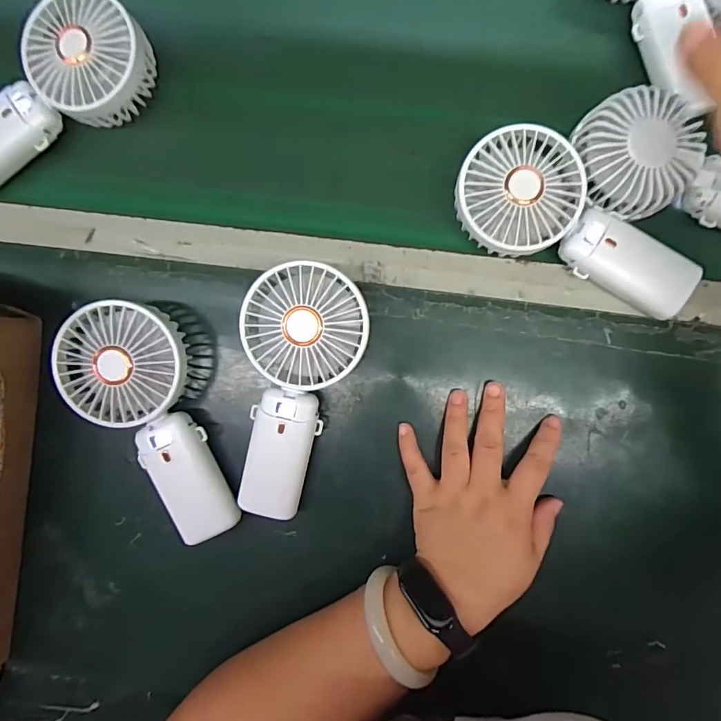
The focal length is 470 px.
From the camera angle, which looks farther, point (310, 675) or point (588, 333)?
point (588, 333)

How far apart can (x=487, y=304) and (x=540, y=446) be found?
111 millimetres

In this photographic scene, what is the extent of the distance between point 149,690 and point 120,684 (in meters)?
0.024

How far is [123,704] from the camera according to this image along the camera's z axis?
0.371 meters

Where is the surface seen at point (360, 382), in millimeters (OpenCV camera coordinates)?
(0, 17, 363)

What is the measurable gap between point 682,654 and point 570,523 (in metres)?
0.134

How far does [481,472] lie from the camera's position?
0.341m

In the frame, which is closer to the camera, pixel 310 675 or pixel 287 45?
pixel 310 675

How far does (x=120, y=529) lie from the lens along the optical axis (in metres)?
0.369

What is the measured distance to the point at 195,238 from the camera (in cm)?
37.3

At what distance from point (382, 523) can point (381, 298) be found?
0.571ft

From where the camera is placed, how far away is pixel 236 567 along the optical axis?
36.1 centimetres

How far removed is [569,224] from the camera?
331 mm

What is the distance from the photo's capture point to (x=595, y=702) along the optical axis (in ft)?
1.130

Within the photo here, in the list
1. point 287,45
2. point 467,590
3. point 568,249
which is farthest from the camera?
point 287,45

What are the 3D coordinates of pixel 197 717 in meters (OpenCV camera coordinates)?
(-0.108, 0.238, 0.314)

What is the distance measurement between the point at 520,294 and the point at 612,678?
297 mm

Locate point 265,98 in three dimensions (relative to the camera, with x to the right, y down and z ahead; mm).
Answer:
(-80, -220, 394)

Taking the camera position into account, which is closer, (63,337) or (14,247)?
(63,337)

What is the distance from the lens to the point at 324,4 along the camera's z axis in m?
0.388

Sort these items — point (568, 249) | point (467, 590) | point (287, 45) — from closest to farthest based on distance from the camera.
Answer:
point (467, 590)
point (568, 249)
point (287, 45)

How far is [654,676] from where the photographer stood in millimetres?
353

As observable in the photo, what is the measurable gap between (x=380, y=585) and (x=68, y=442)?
26.3 cm
